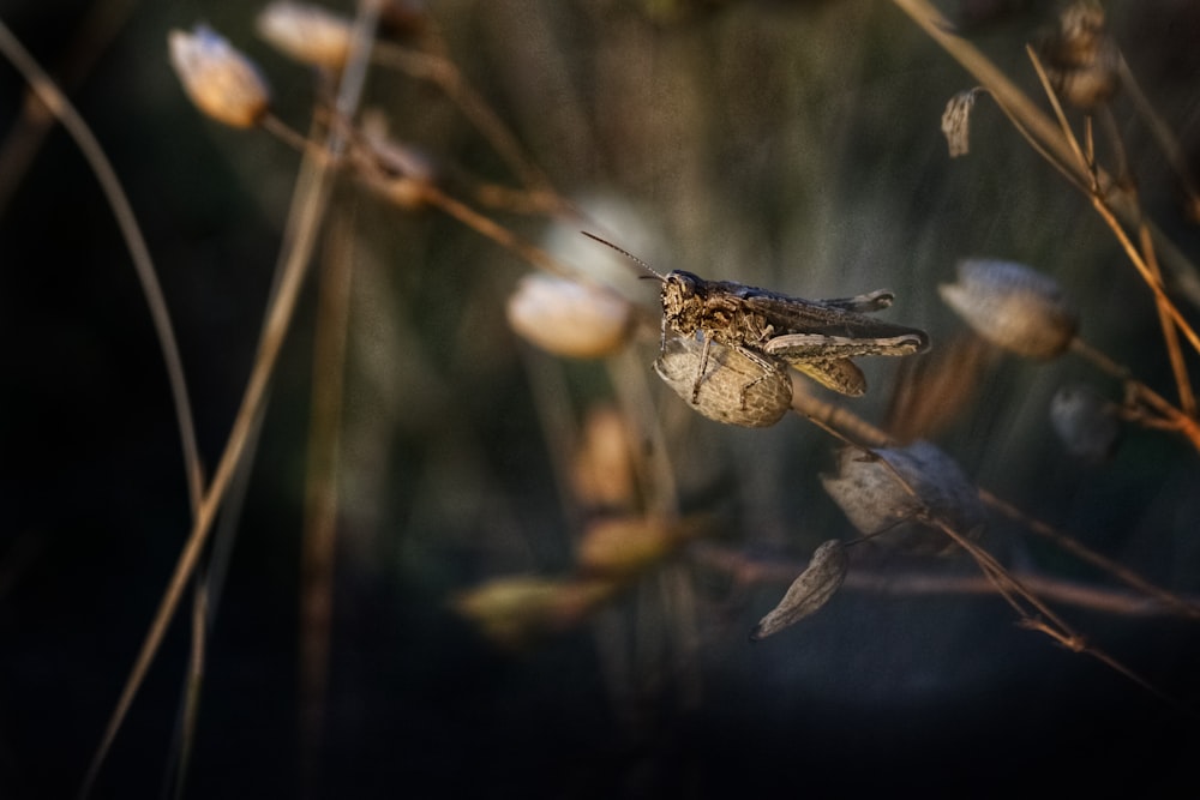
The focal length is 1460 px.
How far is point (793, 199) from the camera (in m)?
0.133
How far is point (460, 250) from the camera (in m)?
0.157
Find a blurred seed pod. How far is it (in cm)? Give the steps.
Location: (529, 607)
Endpoints: (457, 613), (612, 594)
Size in the image = √((612 − 457)² + (613 − 594)²) = 156 px
Actual size ≈ 1.3 cm
Distance = focal length × actual size ÷ size in the image = 1460 × 1.3 ÷ 156 = 12.2 cm
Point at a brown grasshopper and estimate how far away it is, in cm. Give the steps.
Location: (781, 328)
Endpoints: (585, 234), (925, 349)
Size in the image = √((925 − 585)² + (349 − 234)²) = 359 px
Actual size ≈ 2.1 cm
Distance = focal length × actual size ÷ size in the image = 1460 × 2.1 ÷ 359 = 8.5 cm
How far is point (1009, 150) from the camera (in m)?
0.106
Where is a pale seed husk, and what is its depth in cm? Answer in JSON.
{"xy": [900, 505], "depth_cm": 8.2}
